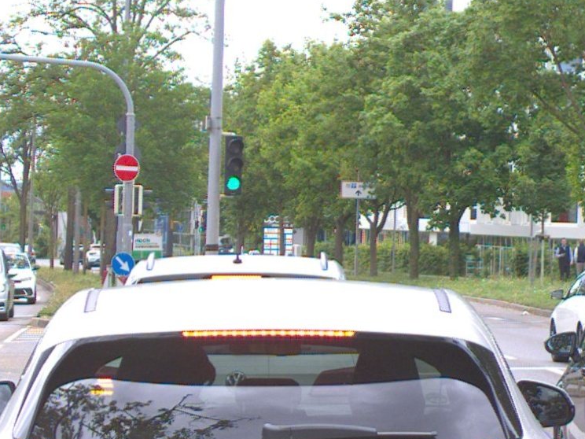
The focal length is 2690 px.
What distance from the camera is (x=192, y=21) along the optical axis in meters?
79.2

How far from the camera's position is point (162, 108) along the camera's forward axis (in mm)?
67842

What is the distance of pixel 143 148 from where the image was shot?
58.7m

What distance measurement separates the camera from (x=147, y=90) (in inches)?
2562

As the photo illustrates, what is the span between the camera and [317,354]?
6.79 m

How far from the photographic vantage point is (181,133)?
65.7m

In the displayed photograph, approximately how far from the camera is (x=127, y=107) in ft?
217
